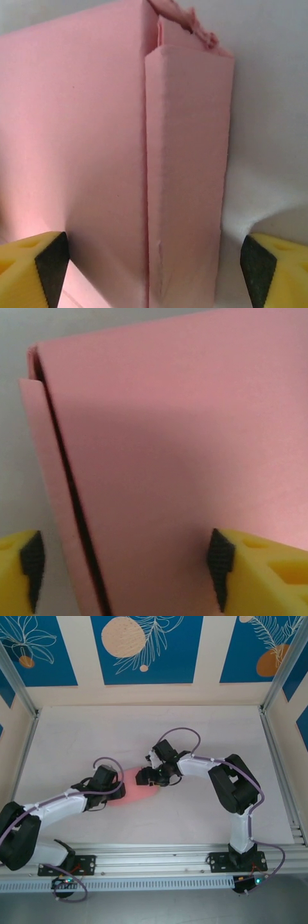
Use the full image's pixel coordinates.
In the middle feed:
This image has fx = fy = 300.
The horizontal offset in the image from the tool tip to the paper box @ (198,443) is 2.5 cm right.
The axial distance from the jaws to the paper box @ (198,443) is 2.3 cm.
